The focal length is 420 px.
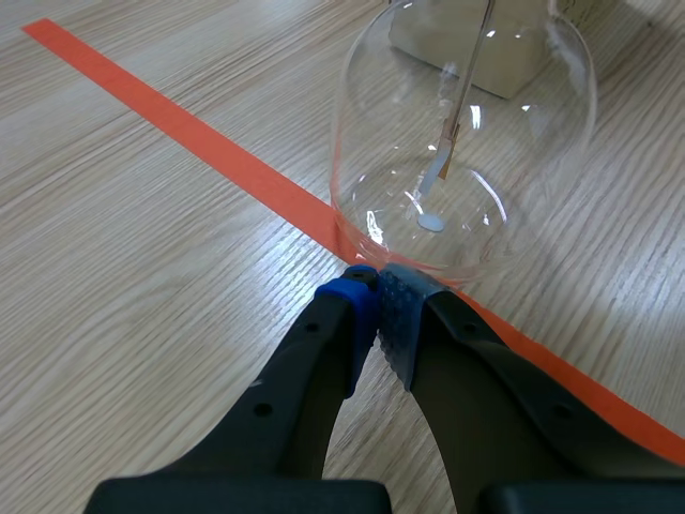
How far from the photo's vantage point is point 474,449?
3.91 inches

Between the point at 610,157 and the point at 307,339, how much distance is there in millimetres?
214

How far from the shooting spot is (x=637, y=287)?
185 mm

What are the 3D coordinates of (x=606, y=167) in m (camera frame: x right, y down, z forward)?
(0.141, -0.053, 0.225)

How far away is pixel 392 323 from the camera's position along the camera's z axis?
0.14 metres

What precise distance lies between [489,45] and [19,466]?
293 millimetres

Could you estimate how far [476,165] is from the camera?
0.727ft

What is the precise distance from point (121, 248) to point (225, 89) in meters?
0.12

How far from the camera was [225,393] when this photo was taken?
0.16 metres

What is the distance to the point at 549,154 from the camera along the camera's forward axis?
0.751 ft

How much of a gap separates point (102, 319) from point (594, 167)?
25.1 centimetres

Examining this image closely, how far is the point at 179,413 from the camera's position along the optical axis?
152mm

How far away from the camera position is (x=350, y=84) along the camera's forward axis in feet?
0.84

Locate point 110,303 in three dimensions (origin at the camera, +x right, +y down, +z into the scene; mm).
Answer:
(-98, 16, 174)

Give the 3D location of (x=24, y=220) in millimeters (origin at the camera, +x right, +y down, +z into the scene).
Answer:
(-152, -22, 197)

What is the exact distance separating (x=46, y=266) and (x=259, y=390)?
15.1 cm

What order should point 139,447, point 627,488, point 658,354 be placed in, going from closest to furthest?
point 627,488 → point 139,447 → point 658,354

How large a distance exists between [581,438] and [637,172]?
0.21m

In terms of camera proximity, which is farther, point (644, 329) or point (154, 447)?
point (644, 329)

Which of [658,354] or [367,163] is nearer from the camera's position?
[658,354]

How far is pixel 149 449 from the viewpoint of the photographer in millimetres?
146

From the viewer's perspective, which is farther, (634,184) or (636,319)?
(634,184)

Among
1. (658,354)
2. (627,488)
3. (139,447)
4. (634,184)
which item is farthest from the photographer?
(634,184)
